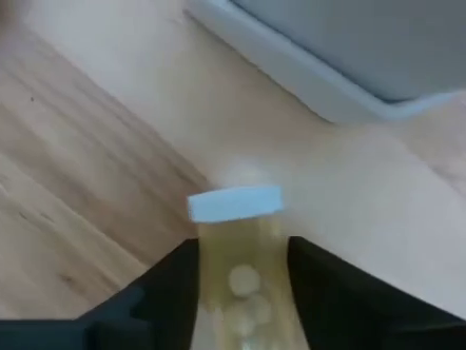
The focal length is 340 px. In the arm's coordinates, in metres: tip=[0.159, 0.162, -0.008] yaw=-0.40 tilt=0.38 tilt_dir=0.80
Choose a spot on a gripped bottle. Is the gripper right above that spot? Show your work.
Gripped bottle: at (238, 285)
Going straight down, the gripper lands at: (241, 252)
Gap right in the picture ≈ -0.001 m
Gap up in the picture ≈ -0.010 m
Picture right, in the arm's axes = (cos(yaw), sin(yaw)) = (cos(-0.40), sin(-0.40)) = (0.921, -0.389)
Picture up, in the arm's axes = (-sin(yaw), cos(yaw)) = (0.389, 0.921)
Move = gap right × picture right + gap up × picture up = -0.001 × (0.921, -0.389) + (-0.010) × (0.389, 0.921) = (-0.005, -0.009) m
Target = tip + move = (0.159, 0.162) + (-0.005, -0.009) = (0.154, 0.153) m
Length of the move = √((-0.005)² + (-0.009)²) = 0.010 m
Lined up (within 0.02 m)? 0.010 < 0.02, so yes
